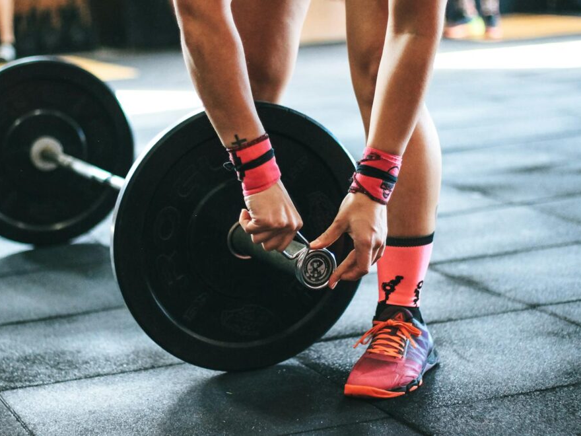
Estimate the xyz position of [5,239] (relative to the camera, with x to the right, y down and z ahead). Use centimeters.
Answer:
(-77, 6, 237)

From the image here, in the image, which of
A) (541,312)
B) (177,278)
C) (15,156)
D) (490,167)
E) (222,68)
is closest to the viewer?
(222,68)

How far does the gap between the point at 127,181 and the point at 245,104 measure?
0.29 m

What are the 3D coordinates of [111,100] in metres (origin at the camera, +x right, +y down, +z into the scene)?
(-0.48, -0.31, 2.34)

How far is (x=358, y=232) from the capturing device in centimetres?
118

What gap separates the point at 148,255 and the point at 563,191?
5.54 ft

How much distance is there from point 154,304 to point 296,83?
4.08 meters

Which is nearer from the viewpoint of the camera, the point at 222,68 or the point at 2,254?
the point at 222,68

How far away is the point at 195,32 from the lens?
1.19 m

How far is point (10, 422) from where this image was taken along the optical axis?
53.6 inches

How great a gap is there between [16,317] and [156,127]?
227cm

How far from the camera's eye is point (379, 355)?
145cm

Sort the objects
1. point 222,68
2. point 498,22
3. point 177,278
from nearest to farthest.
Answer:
1. point 222,68
2. point 177,278
3. point 498,22

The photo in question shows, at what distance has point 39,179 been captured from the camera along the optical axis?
7.60 feet

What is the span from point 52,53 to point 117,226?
6.27 meters

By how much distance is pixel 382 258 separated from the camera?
59.0 inches

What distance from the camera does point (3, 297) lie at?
201cm

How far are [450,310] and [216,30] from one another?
89cm

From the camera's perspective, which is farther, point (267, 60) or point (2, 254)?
point (2, 254)

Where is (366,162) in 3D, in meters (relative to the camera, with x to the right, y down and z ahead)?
(0.11, -0.08, 1.25)

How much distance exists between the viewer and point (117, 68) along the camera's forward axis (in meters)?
6.33

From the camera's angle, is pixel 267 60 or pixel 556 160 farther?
pixel 556 160

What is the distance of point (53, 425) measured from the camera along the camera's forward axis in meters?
1.35
